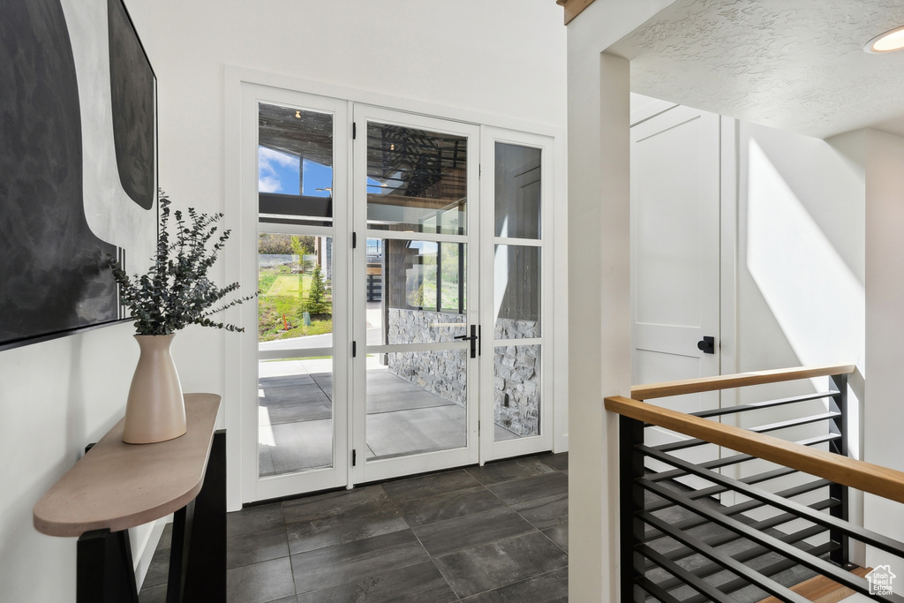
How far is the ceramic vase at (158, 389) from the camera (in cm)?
117.7
